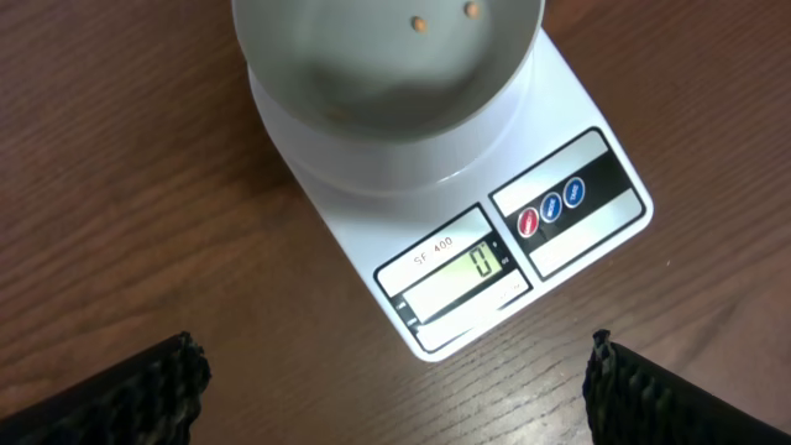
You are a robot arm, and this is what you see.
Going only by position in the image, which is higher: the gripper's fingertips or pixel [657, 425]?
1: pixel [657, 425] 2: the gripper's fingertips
2
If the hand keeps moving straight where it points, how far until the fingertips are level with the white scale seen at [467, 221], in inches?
5 inches
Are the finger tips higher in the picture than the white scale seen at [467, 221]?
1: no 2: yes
1
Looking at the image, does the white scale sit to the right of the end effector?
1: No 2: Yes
2
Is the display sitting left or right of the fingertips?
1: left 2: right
2
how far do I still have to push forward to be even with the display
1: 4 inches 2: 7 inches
1
